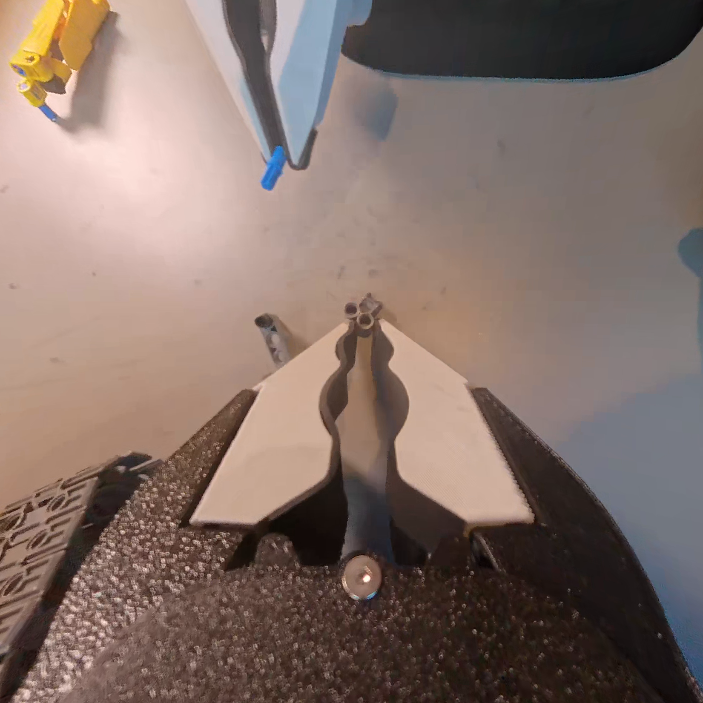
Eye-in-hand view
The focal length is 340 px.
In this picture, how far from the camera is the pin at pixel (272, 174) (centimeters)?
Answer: 12 cm
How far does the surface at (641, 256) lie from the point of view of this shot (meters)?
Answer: 0.14 m
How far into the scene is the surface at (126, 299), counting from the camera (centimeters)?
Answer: 17 cm
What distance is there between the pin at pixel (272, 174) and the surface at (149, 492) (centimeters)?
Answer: 10 cm
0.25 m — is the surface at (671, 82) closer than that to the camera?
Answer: Yes
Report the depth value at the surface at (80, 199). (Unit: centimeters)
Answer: 19 cm
